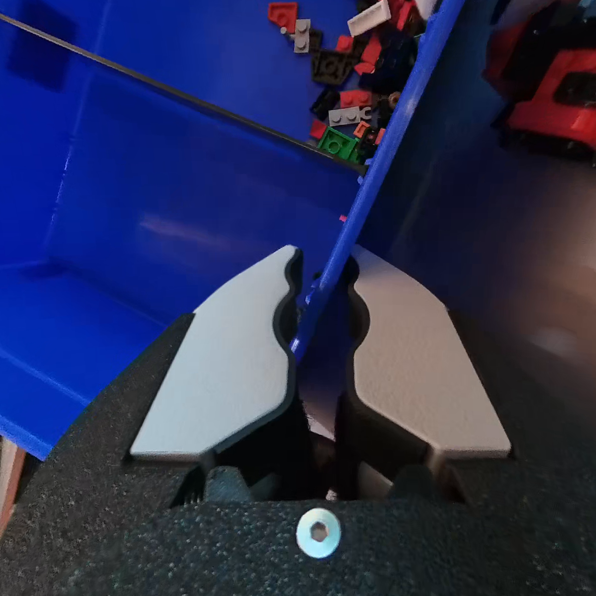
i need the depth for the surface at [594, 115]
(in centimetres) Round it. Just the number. 9
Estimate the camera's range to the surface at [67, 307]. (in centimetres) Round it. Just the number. 23
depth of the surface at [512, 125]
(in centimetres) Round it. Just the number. 11
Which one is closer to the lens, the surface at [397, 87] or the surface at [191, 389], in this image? surface at [191, 389]
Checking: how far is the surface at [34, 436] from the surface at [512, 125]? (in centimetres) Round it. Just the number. 21
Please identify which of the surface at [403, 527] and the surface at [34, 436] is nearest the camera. surface at [403, 527]
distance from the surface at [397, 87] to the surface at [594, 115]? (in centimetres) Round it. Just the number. 9
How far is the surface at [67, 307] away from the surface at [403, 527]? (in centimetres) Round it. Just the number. 24
